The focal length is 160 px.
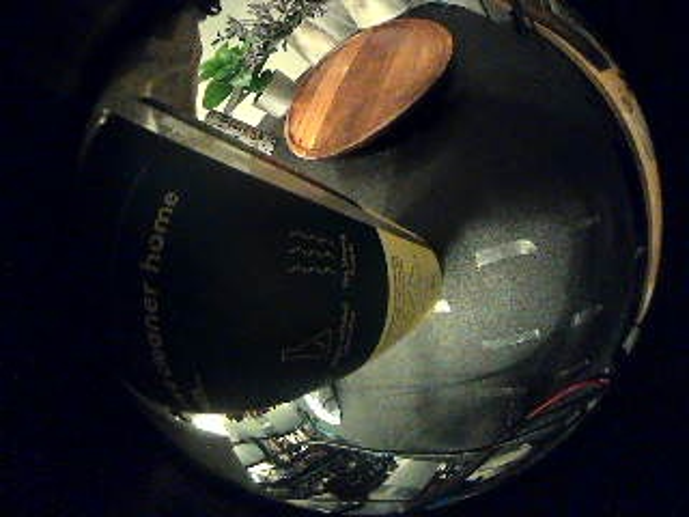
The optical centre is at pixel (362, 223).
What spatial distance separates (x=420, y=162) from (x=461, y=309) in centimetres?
13.0

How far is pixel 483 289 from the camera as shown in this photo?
9.8 centimetres

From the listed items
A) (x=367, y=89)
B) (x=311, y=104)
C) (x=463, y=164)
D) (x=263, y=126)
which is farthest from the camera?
(x=263, y=126)

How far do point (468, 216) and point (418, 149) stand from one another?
0.250 ft

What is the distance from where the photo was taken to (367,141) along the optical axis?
0.425 ft

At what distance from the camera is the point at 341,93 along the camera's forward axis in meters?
0.161

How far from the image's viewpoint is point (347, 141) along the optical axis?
0.142 m

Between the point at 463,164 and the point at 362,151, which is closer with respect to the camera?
the point at 463,164

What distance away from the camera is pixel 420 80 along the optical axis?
107mm

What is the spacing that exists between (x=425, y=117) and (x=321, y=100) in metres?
0.140

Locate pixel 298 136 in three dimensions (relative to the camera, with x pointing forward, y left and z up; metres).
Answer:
(0.197, 0.095, 0.114)

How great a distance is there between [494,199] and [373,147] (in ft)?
0.428

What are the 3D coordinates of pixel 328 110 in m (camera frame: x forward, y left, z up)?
(0.168, 0.046, 0.130)

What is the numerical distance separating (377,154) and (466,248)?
12.6 cm

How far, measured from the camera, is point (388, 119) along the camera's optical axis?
11.5cm

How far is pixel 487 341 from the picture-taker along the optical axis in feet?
0.282

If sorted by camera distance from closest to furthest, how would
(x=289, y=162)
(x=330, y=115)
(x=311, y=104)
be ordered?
(x=330, y=115), (x=311, y=104), (x=289, y=162)

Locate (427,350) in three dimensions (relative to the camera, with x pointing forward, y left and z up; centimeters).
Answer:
(11.1, -5.4, -11.6)

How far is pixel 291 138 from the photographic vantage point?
20.2 centimetres

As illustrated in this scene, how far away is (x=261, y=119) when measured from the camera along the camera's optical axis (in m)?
0.463

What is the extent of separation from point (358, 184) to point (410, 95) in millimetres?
102

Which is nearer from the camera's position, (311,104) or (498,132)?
(498,132)
